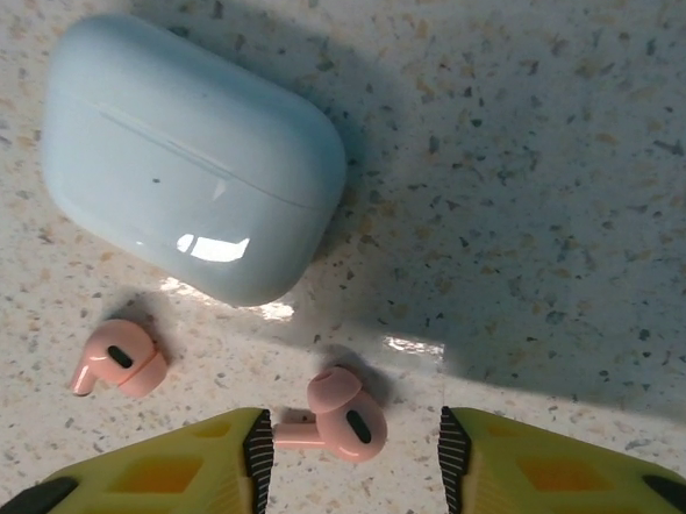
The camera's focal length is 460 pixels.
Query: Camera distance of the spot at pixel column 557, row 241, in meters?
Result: The depth is 0.090 m.
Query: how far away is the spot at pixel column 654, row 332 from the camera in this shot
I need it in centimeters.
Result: The camera is 9.1 cm from the spot at pixel column 654, row 332.
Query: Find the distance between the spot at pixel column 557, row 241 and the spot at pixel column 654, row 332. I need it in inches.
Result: About 1.1 in.
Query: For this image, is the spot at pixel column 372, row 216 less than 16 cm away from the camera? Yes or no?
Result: Yes
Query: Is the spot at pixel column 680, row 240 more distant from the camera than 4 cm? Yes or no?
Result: Yes
